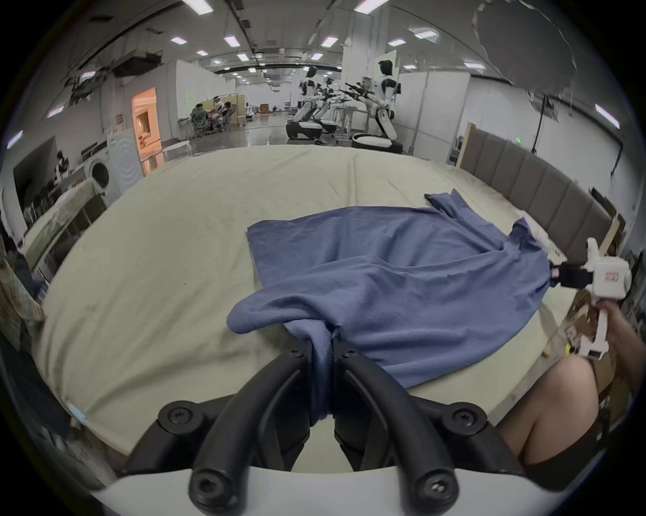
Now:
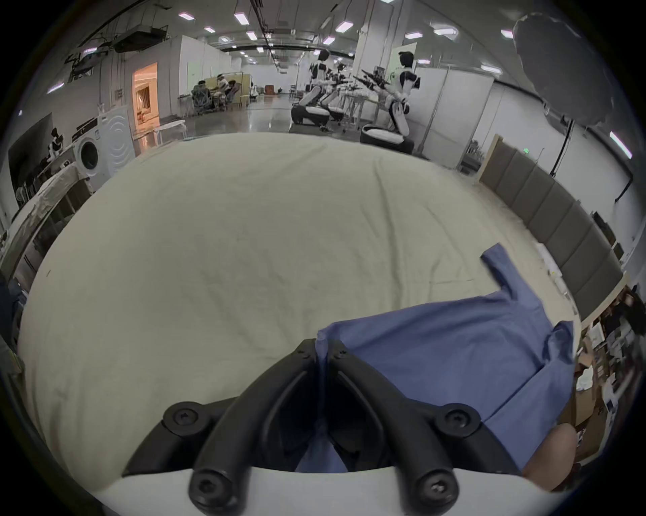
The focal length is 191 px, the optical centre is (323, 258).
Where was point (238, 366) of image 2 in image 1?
[239, 251]
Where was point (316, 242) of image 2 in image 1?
[294, 199]
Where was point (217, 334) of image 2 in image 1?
[229, 239]
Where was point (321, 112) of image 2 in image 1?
[314, 126]
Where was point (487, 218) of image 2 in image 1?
[454, 190]
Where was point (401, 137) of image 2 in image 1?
[389, 141]
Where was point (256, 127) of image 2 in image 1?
[254, 145]
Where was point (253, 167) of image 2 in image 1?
[253, 167]
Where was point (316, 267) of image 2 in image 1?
[293, 209]
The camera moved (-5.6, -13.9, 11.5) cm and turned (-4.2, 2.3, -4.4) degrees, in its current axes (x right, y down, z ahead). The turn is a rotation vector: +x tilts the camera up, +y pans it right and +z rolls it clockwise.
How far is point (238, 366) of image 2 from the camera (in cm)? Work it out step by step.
Same point in image 1: (239, 251)
Lens distortion: too large to triangulate
Depth ≈ 14.6 cm
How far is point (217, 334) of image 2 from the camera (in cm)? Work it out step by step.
Same point in image 1: (229, 239)
Lens distortion: too large to triangulate
Depth ≈ 16.1 cm
